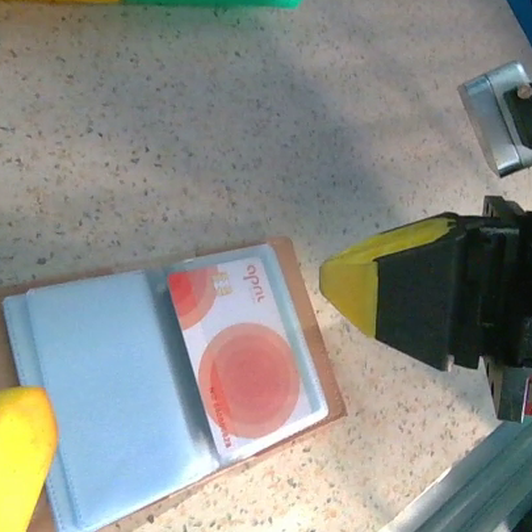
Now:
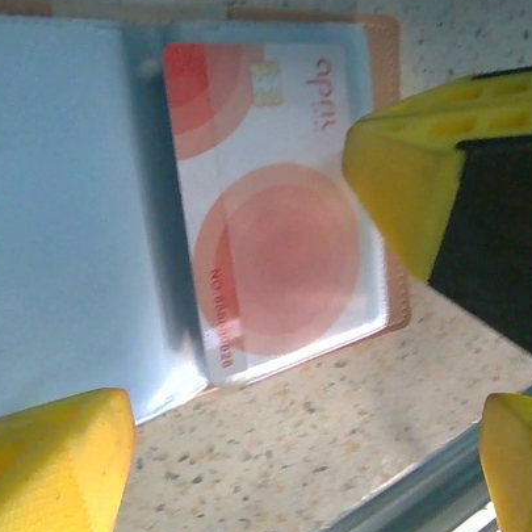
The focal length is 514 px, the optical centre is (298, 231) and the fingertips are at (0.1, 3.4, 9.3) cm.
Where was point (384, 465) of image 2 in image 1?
[360, 528]
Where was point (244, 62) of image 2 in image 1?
[208, 275]
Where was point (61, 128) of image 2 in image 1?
[123, 324]
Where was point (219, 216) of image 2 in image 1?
[208, 357]
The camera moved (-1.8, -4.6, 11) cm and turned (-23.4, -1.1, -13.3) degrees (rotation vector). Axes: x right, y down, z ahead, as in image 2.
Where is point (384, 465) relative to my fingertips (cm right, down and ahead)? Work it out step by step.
In image 1: (360, 528)
Lens distortion: small
With the camera's turn undone = (360, 528) rotated by (23.4, 1.1, 13.3) degrees = (323, 299)
Parallax in y = 299 - 465 = -166 px
Pixels from centre = 299 - 231 = 68 px
Depth = (focal length * move down - pixels from centre * move ahead) / parallax = (514 * (-4.6) - 68 * 11) / (-166) = (-2364.4 - 748) / (-166) = -3112.4 / (-166) = 18.7 cm
Right of the camera = (x - centre x) * depth / focal length = (384 - 298) * 18.7 / 514 = 3.1 cm
Down from the camera = (y - centre y) * depth / focal length = (465 - 231) * 18.7 / 514 = 8.5 cm
From the fingertips = (right, down, depth) - fingertips = (3.1, 8.5, 18.7) - (0.1, 3.4, 9.3) = (3.0, 5.1, 9.4) cm
Between the fingers? no
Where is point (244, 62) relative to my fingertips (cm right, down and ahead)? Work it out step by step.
In image 1: (208, 275)
Lens distortion: small, but the shift is too small to rely on once the turn is undone
Depth by eye ~ 13.0 cm
Right of the camera = (x - centre x) * depth / focal length = (244 - 298) * 13.0 / 514 = -1.4 cm
Down from the camera = (y - centre y) * depth / focal length = (62 - 231) * 13.0 / 514 = -4.3 cm
From the fingertips = (right, down, depth) - fingertips = (-1.4, -4.3, 13.0) - (0.1, 3.4, 9.3) = (-1.5, -7.7, 3.7) cm
Between the fingers? no
